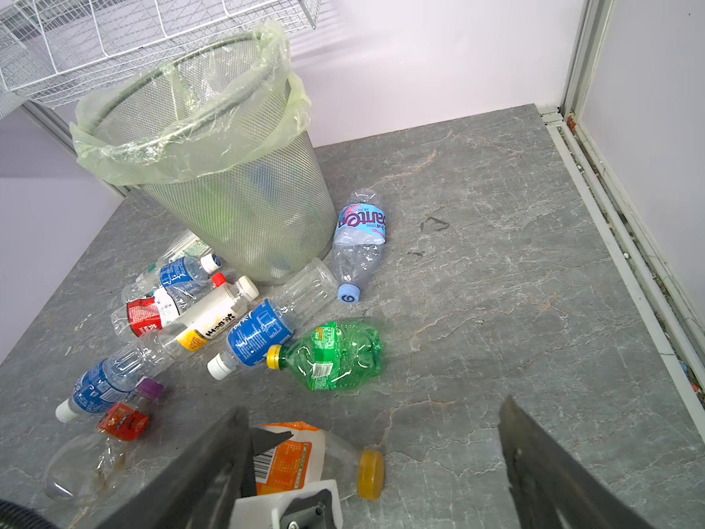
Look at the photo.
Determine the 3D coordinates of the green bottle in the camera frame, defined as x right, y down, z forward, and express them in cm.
(-5.1, 12.6, 39.1)
